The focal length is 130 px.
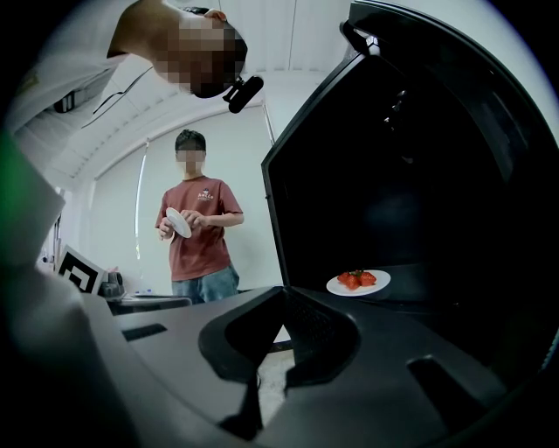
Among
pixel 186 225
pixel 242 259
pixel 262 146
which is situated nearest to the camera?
pixel 186 225

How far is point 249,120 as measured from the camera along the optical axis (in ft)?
4.18

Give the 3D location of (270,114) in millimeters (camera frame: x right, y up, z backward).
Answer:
(-119, 1071, -1099)

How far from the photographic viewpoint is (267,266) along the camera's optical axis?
100.2 cm

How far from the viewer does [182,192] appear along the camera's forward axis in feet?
2.06

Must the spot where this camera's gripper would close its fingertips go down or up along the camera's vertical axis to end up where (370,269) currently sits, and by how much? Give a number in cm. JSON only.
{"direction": "down", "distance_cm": 10.3}

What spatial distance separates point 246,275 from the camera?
0.98 m

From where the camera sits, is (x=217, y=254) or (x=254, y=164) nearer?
(x=217, y=254)

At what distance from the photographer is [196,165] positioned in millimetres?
666

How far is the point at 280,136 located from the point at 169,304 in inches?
14.25

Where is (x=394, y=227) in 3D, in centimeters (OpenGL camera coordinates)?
(33.5, -1.7, -32.7)

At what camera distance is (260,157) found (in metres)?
1.19

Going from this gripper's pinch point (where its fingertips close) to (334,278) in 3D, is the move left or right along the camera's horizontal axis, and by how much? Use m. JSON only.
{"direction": "right", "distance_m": 0.138}

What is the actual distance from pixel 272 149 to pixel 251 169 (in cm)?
97.3

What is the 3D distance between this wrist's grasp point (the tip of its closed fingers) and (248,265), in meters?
0.97

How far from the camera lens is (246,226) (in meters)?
1.06

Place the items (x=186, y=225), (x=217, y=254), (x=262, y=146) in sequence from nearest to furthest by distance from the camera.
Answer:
(x=186, y=225) < (x=217, y=254) < (x=262, y=146)

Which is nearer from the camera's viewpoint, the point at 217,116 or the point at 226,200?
the point at 226,200

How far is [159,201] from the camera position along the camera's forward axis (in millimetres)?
1057

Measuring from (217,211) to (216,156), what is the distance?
0.84m

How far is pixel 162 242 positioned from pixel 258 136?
1.45m

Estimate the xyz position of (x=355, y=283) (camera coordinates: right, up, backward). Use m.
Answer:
(0.156, -0.132, -0.248)

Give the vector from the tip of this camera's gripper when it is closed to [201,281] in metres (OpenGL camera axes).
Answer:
(-0.370, -0.222, -0.425)

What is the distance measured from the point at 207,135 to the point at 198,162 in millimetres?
881

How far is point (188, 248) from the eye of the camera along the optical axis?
53.9 cm

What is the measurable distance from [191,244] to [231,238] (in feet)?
1.63

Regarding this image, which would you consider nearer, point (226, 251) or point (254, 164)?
point (226, 251)
